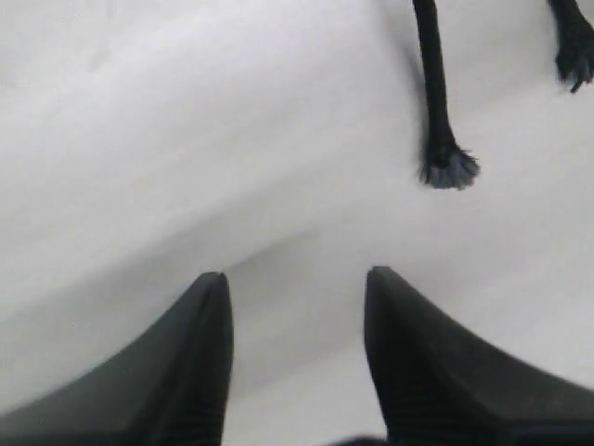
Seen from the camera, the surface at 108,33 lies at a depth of 15.7 cm.
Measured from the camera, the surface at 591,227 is 20.0 cm away.
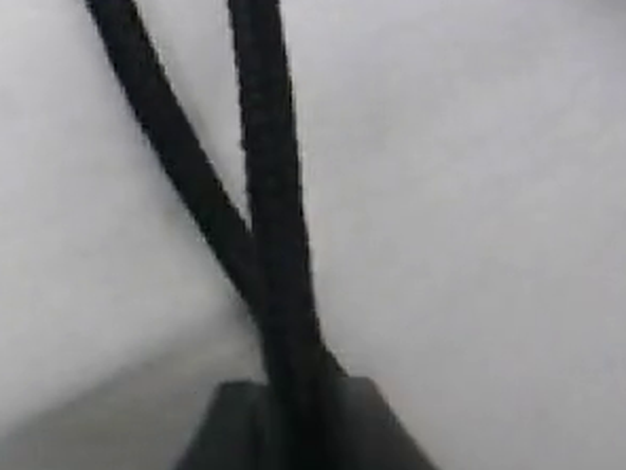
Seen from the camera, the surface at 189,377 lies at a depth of 16.7 cm.
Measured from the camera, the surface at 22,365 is 16.4 cm away.
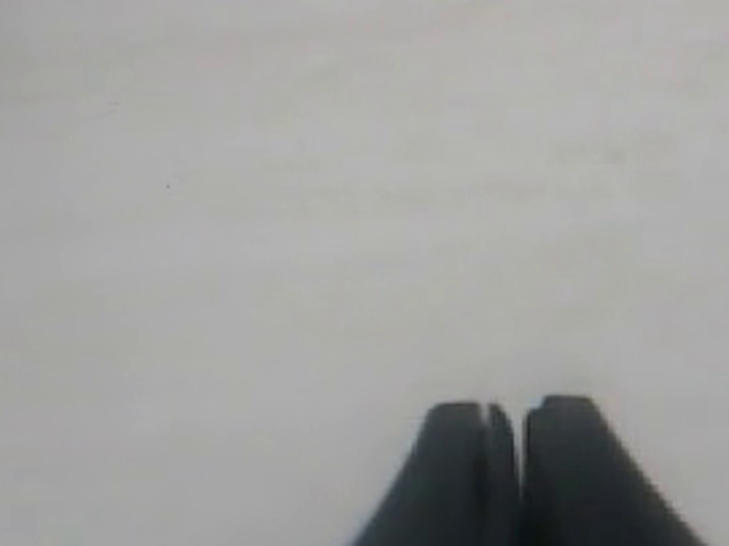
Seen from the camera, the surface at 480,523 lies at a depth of 9.3 cm.
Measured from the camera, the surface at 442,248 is 43.3 cm away.
